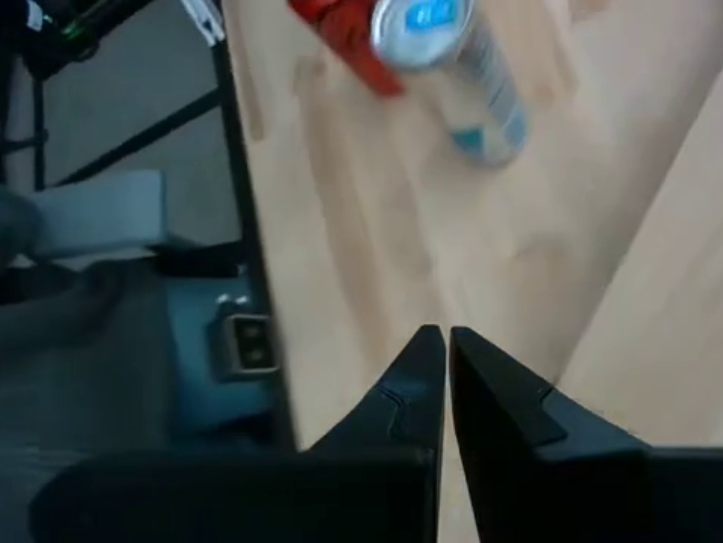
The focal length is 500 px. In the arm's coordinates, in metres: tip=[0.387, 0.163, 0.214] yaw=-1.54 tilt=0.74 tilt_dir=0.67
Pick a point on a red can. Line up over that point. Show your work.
Red can: at (345, 42)
Spot straight below the gripper: (585, 368)
Error right in the picture ≈ -0.124 m
Error up in the picture ≈ 0.204 m
Picture right, in the arm's axes = (cos(yaw), sin(yaw)) = (cos(-1.54), sin(-1.54)) = (0.031, -1.000)
Picture up, in the arm's axes = (-sin(yaw), cos(yaw)) = (1.000, 0.031)
Move = error right × picture right + error up × picture up = -0.124 × (0.031, -1.000) + 0.204 × (1.000, 0.031) = (0.200, 0.130) m
Target = tip + move = (0.387, 0.163) + (0.200, 0.130) = (0.587, 0.293) m
Distance to move = √(0.200² + 0.130²) = 0.239 m
Already lined up (within 0.02 m)? 0.239 ≥ 0.02, so no
